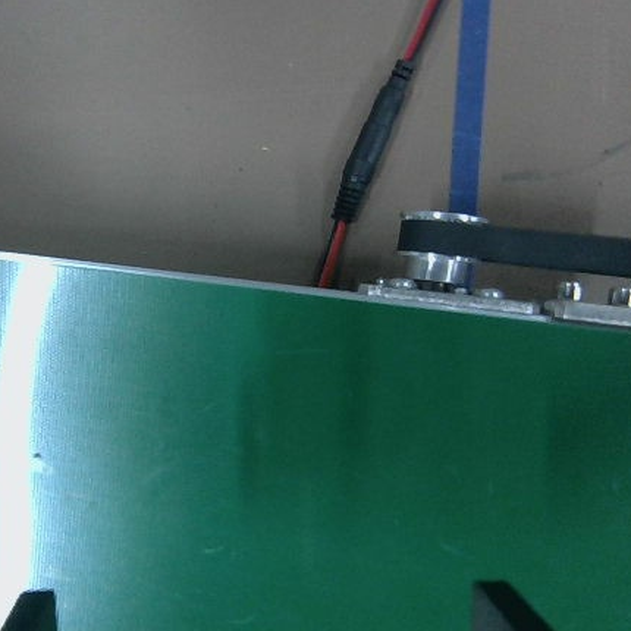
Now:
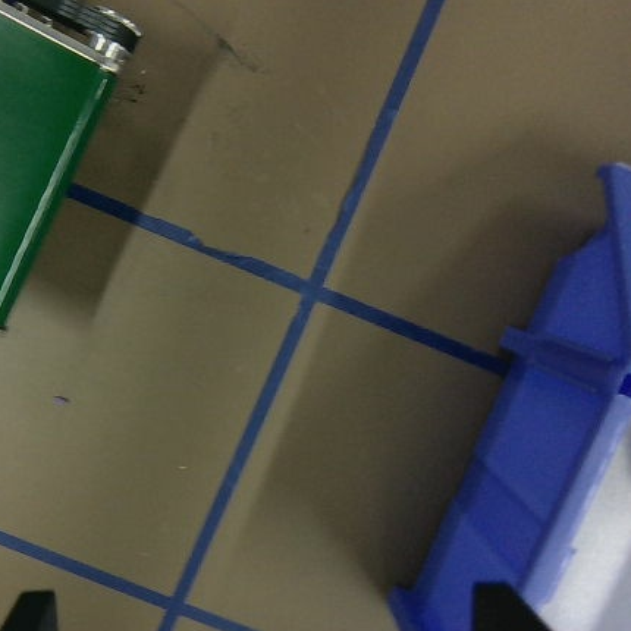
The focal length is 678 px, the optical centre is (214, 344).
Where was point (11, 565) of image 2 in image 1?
out of view
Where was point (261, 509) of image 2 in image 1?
out of view
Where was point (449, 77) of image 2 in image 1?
out of view
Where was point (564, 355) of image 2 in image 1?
out of view
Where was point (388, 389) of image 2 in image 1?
out of view
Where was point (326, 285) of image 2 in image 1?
out of view
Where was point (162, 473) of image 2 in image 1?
out of view
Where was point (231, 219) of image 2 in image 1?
out of view
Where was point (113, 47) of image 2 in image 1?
out of view
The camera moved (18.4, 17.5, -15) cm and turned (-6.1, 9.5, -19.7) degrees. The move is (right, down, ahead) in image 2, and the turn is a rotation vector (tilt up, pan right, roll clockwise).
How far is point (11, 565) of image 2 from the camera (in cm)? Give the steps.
In image 1: out of view, so can't triangulate
Depth ≈ 47.7 cm
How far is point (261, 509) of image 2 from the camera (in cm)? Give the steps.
In image 1: out of view, so can't triangulate
Depth ≈ 46.5 cm
